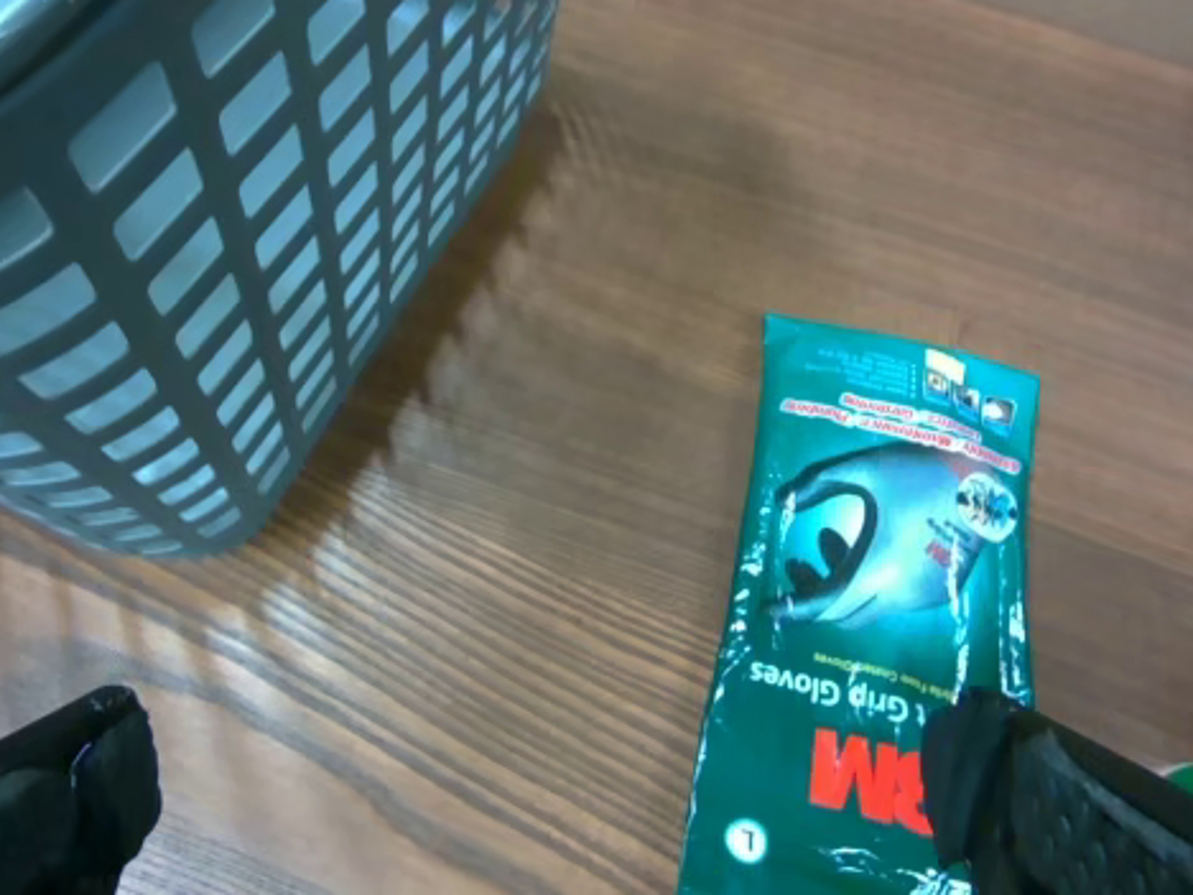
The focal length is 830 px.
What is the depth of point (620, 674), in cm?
35.3
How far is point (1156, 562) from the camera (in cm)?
39.1
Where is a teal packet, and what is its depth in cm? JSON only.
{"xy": [875, 613], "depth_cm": 35.5}
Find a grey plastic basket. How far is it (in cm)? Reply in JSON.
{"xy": [82, 266], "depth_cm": 16.7}
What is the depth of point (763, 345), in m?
0.433
